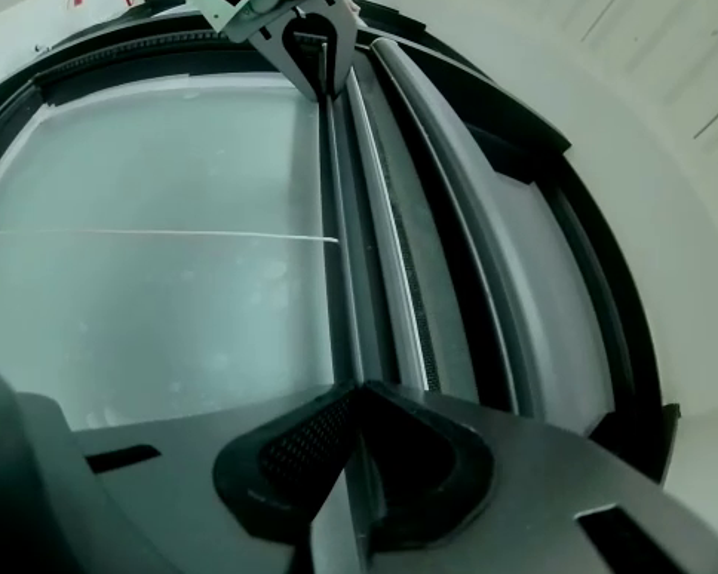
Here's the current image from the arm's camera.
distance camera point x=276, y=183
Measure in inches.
8.5 in.
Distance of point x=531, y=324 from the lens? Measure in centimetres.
10.0 cm.
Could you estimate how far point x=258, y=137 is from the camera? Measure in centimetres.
23.5 cm.
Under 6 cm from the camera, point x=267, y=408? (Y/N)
N.
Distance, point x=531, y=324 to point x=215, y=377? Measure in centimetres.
20.1 cm.
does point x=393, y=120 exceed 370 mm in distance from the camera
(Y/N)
N.
